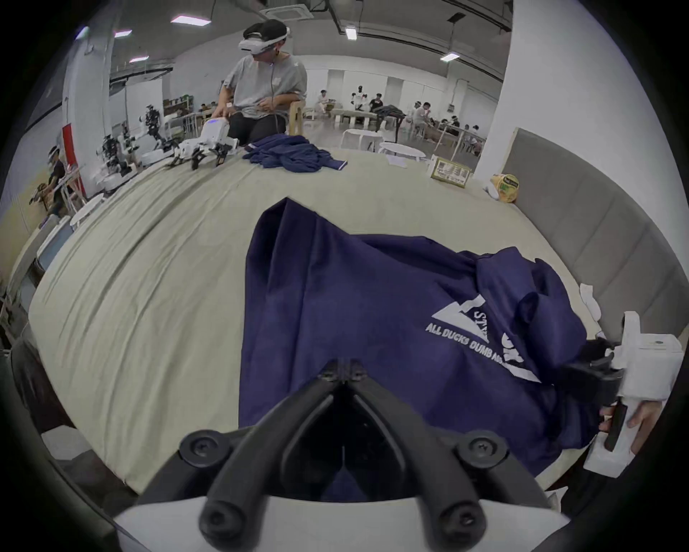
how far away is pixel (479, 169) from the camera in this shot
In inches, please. It's 45.6 inches away.
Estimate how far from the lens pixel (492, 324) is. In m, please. The depth is 0.221 metres.
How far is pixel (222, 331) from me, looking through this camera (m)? Somewhere near 0.205 metres.
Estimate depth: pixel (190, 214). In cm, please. 35.4 centimetres or so.
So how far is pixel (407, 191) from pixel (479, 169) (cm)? Estimated: 116.7 centimetres.
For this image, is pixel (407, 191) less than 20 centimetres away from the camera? no
